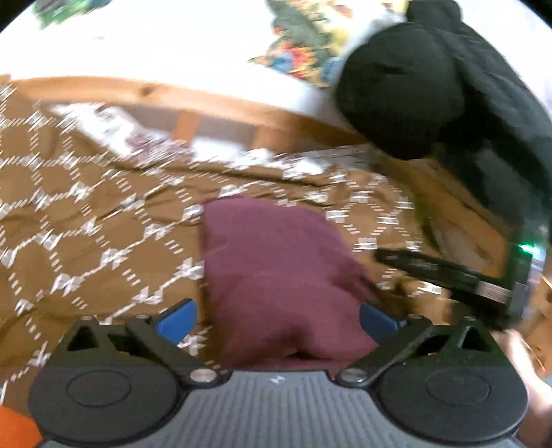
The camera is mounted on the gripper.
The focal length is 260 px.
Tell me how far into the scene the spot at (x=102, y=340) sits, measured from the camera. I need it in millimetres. Around 67 mm.
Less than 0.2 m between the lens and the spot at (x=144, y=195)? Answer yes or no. no
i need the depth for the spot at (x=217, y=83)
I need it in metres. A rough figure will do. I'd estimate 0.49 m.
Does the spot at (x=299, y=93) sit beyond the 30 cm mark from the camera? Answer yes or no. yes
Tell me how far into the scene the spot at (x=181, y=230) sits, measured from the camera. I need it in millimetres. 329 mm, roughly.
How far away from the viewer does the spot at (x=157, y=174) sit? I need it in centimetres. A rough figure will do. It's roughly 37 cm from the lens.
